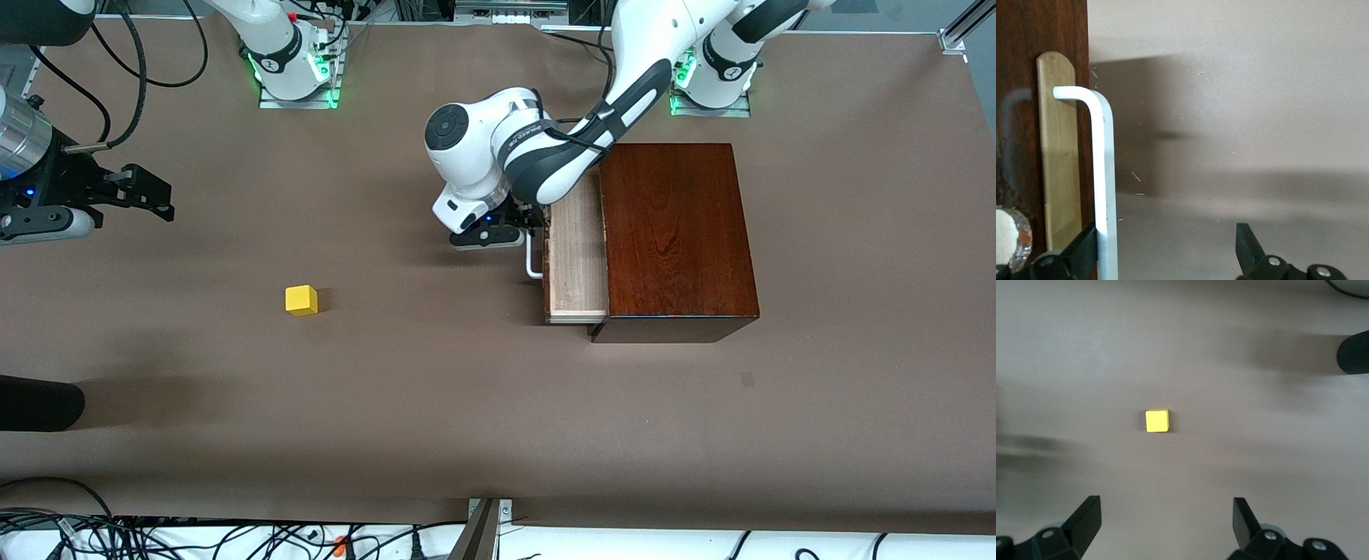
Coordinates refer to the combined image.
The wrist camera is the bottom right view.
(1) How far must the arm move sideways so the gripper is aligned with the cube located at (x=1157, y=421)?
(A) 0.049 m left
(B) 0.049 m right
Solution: A
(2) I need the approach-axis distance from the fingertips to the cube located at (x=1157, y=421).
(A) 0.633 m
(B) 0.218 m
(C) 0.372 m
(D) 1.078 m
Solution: C
